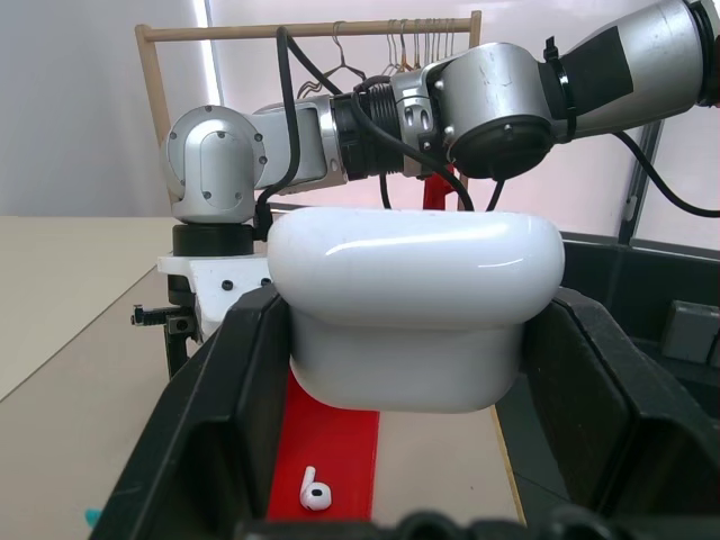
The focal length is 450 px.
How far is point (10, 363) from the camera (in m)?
0.373
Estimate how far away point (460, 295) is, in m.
0.076
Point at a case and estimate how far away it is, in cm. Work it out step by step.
Pixel: (416, 293)
Edges: (290, 307), (536, 314)
Span in pixels = sqrt((536 - 290)^2 + (314 - 307)^2) = 246 px
Real span ≈ 4.5 cm
Distance = focal length * real span / span in pixels = 450 * 4.5 / 246 = 8.2 cm
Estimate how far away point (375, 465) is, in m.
0.266
